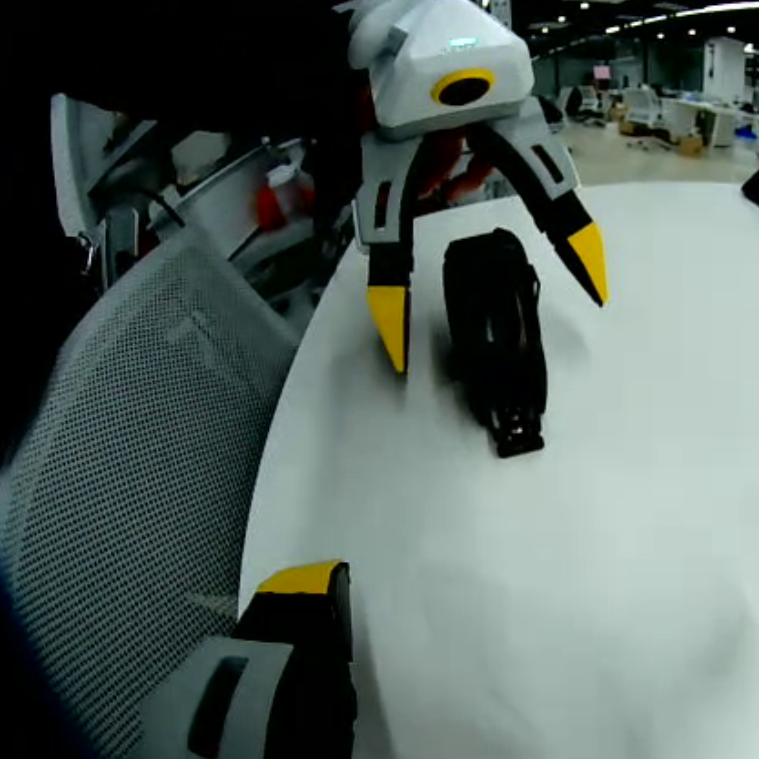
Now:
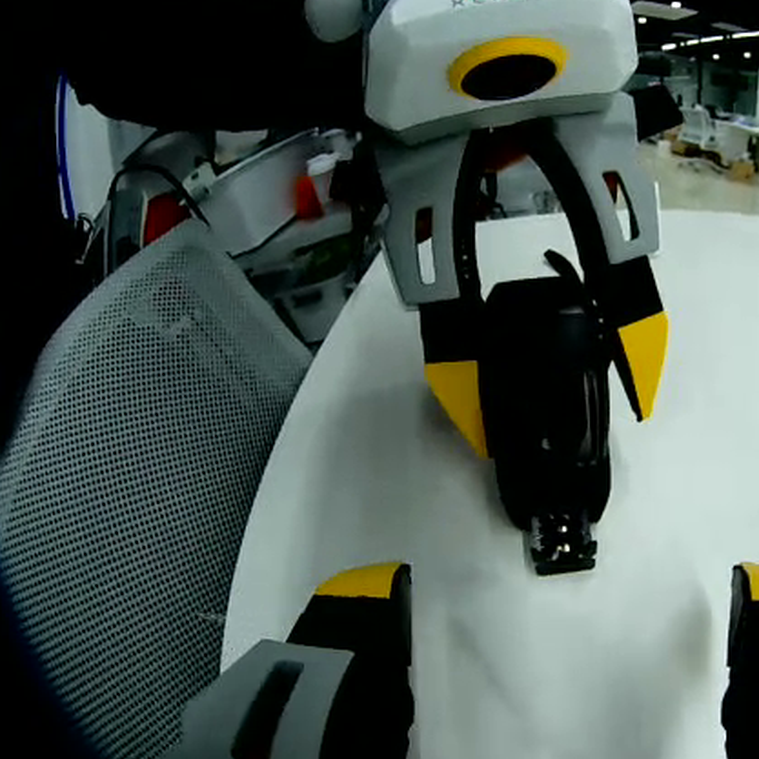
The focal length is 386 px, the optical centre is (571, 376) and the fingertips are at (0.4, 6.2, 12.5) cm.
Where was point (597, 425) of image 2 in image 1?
[530, 328]
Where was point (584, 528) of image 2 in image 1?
[531, 415]
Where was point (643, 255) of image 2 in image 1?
[570, 190]
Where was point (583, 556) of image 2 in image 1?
[534, 437]
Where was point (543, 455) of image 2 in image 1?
[489, 348]
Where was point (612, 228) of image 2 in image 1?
[546, 178]
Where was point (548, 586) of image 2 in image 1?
[509, 467]
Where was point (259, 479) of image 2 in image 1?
[258, 463]
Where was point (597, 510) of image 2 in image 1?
[541, 402]
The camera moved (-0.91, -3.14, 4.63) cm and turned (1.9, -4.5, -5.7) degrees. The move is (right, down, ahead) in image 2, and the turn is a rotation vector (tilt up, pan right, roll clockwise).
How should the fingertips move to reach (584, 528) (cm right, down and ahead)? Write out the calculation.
Same point in image 1: (531, 415)
Lens distortion: small
Without the rotation = (531, 415) rotated by (-1.9, 4.5, 5.7) degrees = (557, 425)
Disparity in y = 425 - 528 = -103 px
Pixels from centre = 425 - 376 = 49 px
Depth = (focal length × move down - pixels from centre × move ahead) / disparity = (386 × (-3.14) - 49 × 4.63) / (-103) = (-1212.04 - 226.87) / (-103) = -1438.91 / (-103) = 14.0 cm
Right of the camera ≈ 0.5 cm
Down from the camera ≈ 5.8 cm
Offset = (right, down, depth) - fingertips = (0.5, 5.8, 14.0) - (0.4, 6.2, 12.5) = (0.1, -0.4, 1.5) cm
Would closing now pinch that exact spot? maybe
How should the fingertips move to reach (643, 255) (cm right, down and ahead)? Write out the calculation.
Same point in image 1: (570, 190)
Lens distortion: too large to triangulate
Estimated depth ≈ 13.8 cm
Right of the camera ≈ 2.7 cm
Down from the camera ≈ -4.5 cm
Offset = (right, down, depth) - fingertips = (2.7, -4.5, 13.8) - (0.4, 6.2, 12.5) = (2.3, -10.7, 1.3) cm
Would closing now pinch that exact spot? no
